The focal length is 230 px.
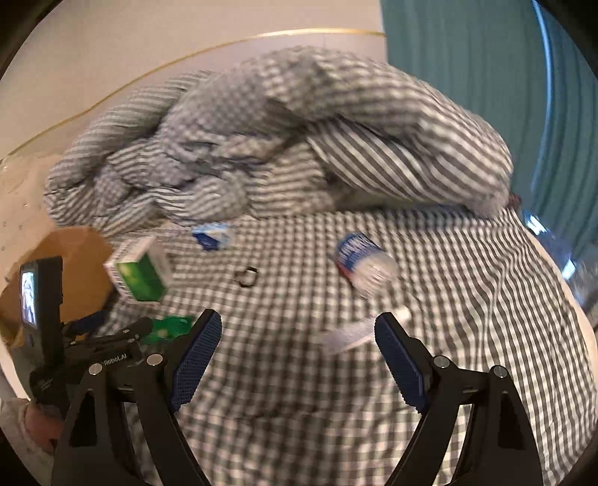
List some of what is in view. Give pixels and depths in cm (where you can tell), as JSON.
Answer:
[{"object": "bottle", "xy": [364, 264], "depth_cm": 28.6}, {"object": "clear wrapper", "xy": [346, 335]}, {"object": "cardboard box", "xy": [82, 269]}, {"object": "teal curtain", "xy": [467, 67]}, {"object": "medicine box", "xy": [140, 275], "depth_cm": 28.5}, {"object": "ring", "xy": [247, 277]}]

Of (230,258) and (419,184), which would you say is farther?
(230,258)

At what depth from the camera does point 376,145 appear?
0.28 meters

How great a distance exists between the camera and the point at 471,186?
0.22m

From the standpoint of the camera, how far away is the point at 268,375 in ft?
0.77

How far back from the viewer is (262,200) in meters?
0.45

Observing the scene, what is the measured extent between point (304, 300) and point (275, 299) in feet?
0.14

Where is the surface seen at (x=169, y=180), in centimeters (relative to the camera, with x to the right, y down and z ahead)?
(-31.2, -16.8, 47.4)

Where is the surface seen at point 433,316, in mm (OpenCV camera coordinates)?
(176, 86, 258)

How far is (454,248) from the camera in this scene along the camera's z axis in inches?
13.20

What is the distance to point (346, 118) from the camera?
11.69 inches

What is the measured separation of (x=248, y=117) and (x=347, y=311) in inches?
13.88

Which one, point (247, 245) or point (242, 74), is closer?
point (242, 74)

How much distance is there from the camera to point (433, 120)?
0.20 meters

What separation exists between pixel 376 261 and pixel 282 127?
0.29 m

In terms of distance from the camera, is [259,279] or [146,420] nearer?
[146,420]

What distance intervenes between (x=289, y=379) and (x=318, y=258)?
19.9cm

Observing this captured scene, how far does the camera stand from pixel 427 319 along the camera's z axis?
25.3cm
